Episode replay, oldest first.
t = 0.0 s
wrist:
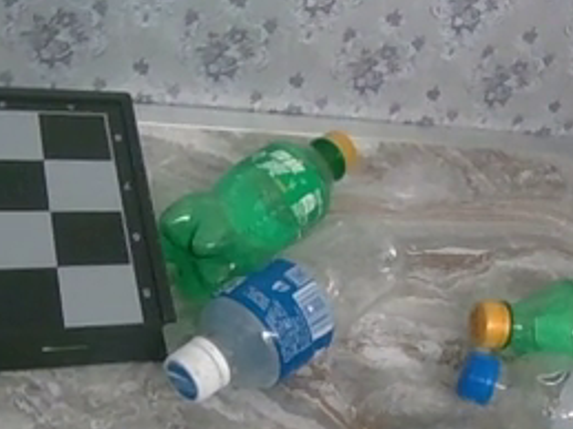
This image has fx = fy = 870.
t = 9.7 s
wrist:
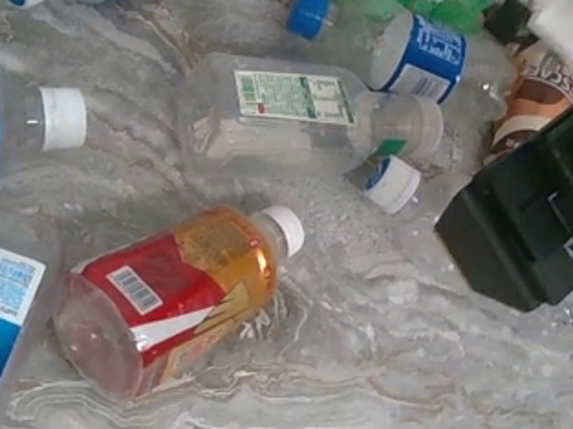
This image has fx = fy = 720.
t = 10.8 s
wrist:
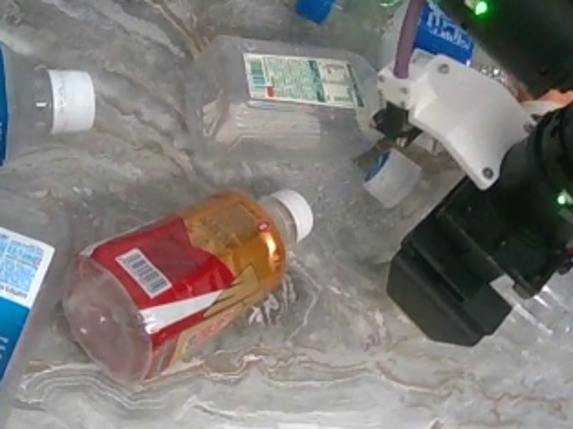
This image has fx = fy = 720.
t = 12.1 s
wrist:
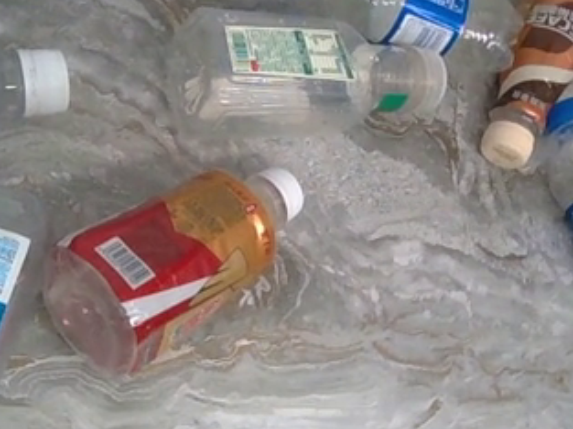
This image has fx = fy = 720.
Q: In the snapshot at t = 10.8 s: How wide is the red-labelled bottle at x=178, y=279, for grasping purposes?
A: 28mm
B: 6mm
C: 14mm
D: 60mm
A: D
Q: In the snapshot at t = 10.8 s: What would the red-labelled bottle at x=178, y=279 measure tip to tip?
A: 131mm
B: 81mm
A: A
